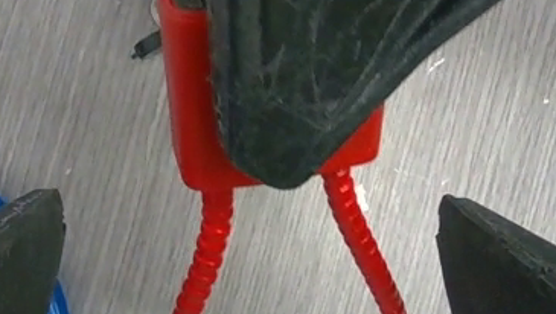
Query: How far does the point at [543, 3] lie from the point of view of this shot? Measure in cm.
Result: 28.8
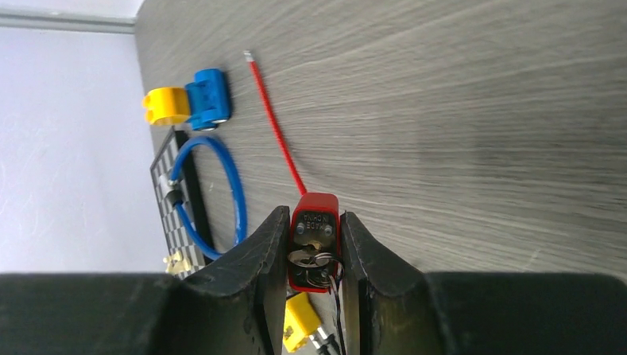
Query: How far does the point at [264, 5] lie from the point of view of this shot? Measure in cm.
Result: 29.6
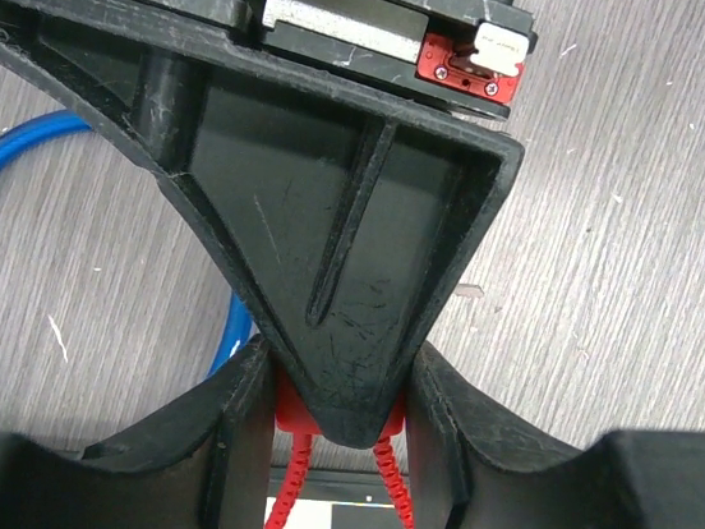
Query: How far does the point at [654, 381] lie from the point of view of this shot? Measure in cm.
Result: 27.1
